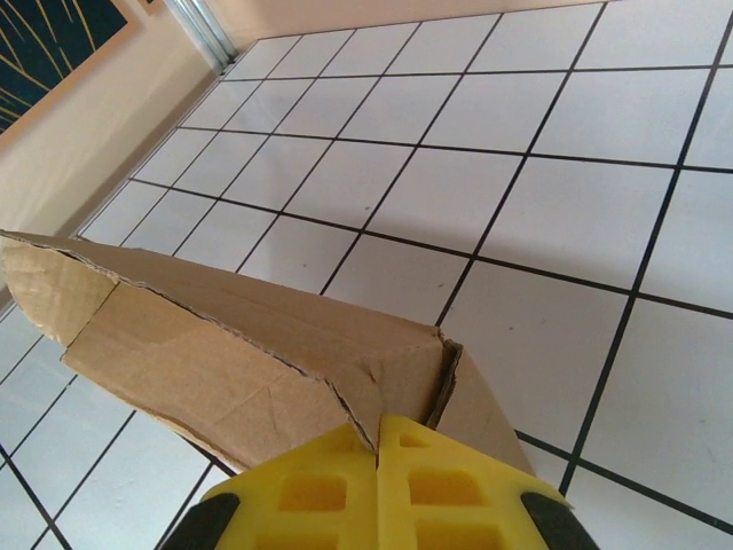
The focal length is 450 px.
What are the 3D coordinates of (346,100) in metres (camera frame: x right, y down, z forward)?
(-0.022, -0.197, 0.496)

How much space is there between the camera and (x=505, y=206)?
12.85 inches

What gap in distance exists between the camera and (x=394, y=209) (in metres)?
0.37

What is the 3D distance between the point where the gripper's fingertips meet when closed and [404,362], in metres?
0.02

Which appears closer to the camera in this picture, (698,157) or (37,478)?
(698,157)

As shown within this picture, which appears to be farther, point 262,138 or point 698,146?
point 262,138

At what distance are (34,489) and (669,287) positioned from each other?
470 mm

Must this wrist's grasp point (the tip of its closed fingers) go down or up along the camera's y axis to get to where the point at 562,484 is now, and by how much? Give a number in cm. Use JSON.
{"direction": "down", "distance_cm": 6.4}

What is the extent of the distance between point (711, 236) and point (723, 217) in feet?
0.05

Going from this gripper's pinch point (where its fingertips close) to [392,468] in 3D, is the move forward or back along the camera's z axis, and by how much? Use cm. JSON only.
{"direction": "back", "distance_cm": 2.3}

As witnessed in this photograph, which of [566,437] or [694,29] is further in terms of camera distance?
[694,29]

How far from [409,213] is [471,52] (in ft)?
0.69

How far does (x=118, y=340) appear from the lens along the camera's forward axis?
0.17 metres

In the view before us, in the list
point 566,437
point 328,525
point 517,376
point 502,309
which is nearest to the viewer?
point 328,525

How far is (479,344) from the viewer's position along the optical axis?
27.5 cm

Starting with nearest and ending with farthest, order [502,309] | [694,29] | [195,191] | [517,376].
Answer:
[517,376], [502,309], [694,29], [195,191]

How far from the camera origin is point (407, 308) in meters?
0.31

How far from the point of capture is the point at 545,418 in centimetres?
23.7

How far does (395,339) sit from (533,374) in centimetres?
18.0

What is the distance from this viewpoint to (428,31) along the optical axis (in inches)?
20.00

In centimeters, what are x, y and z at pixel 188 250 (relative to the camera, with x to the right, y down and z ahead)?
(-17.9, -3.0, 45.5)

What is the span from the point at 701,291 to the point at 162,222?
49.4cm

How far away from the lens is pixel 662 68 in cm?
34.0

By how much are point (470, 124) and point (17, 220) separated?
601 millimetres

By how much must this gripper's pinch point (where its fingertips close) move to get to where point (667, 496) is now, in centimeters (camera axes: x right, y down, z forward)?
(13.2, 6.2, 10.6)

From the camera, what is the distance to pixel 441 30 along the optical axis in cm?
49.8

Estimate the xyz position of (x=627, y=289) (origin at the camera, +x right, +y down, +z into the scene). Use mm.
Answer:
(150, 5, 258)
